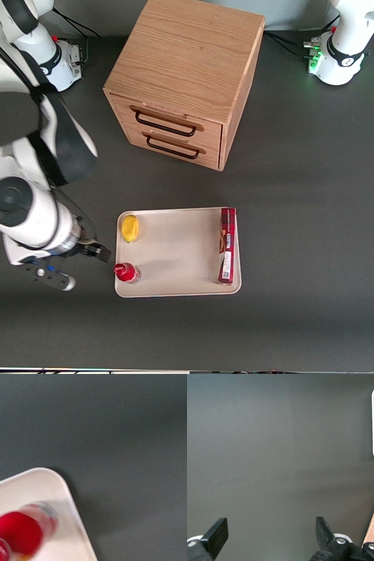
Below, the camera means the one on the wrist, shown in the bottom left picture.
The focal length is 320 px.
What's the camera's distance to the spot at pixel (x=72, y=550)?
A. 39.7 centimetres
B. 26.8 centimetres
A.

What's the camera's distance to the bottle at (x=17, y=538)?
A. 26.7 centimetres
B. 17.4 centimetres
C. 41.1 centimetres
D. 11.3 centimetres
A.

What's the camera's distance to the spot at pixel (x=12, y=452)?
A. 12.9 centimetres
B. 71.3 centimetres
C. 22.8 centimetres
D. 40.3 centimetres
D.

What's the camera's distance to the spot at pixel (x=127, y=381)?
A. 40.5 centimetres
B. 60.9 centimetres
A.

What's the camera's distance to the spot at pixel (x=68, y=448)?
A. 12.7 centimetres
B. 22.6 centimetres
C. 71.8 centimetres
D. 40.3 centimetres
D.

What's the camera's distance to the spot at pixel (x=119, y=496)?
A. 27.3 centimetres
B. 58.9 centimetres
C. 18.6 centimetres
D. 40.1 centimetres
D.

